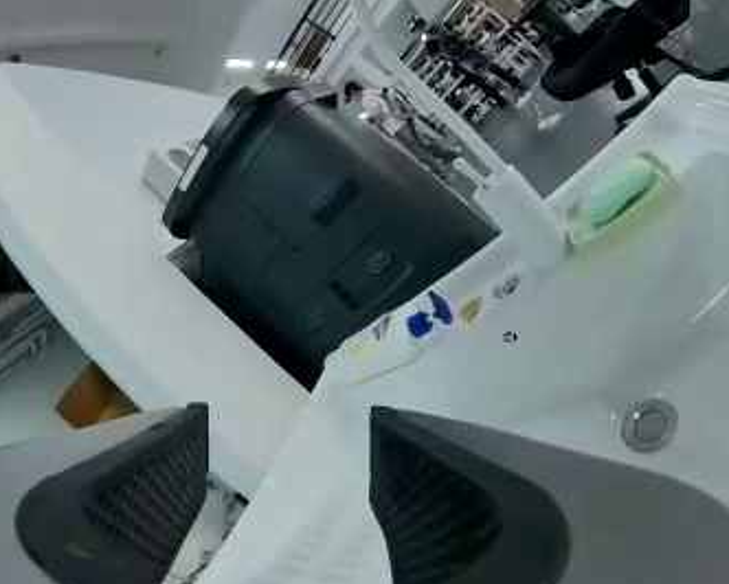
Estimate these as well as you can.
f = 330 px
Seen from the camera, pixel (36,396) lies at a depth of 2.51 metres.
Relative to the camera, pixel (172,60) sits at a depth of 4.31 metres.
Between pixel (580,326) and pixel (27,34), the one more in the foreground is pixel (580,326).
